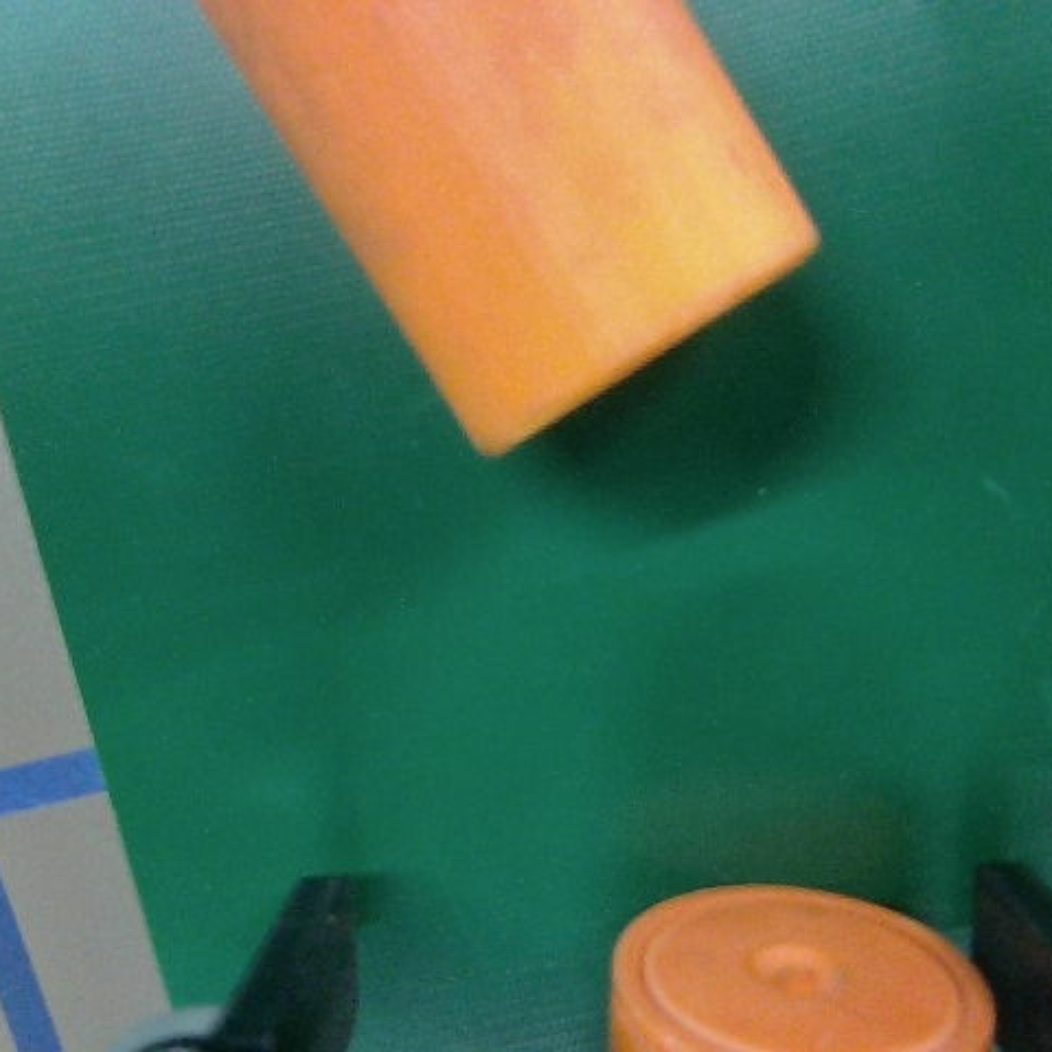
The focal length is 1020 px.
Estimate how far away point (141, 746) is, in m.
0.141
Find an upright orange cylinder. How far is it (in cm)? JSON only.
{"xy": [796, 985], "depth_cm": 11.9}
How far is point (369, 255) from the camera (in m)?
0.110
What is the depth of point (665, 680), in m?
0.140
